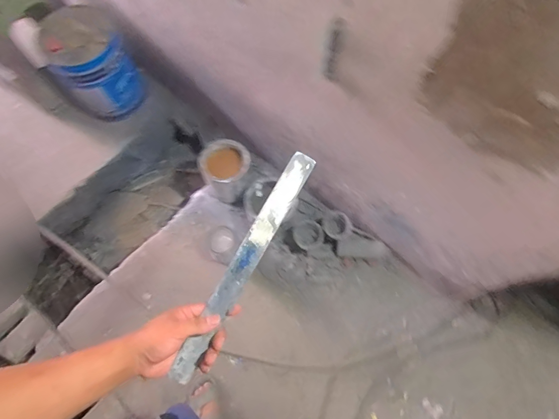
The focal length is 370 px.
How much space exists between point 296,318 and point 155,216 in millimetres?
799

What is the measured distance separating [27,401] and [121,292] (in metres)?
0.990

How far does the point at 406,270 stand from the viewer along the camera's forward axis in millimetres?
1348

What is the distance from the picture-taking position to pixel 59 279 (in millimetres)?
1562

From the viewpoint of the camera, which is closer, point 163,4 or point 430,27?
point 430,27

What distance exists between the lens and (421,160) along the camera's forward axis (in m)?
0.851

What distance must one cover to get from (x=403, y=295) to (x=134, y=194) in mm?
1205

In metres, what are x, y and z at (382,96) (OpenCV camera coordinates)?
(0.214, -0.236, 0.761)

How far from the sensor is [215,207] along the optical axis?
142.0 centimetres

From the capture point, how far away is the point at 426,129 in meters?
0.761

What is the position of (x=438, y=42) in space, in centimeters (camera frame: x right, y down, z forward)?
(24.3, -25.6, 56.2)

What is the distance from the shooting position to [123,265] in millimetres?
1345

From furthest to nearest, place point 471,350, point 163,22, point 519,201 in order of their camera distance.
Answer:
point 471,350, point 163,22, point 519,201

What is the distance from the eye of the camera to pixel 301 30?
2.474 feet

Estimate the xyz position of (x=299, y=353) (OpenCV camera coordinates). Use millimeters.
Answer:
(70, 498, 1267)

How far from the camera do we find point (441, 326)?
1.274 metres

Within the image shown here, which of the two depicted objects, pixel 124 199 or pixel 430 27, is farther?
pixel 124 199

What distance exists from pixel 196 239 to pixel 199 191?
0.200 m

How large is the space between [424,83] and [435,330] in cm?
94.3

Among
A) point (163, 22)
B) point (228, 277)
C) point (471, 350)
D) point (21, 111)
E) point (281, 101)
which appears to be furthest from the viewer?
point (21, 111)

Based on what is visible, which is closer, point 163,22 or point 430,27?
point 430,27

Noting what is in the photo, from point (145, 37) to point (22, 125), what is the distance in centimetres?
75.5

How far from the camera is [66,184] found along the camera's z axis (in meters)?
1.518
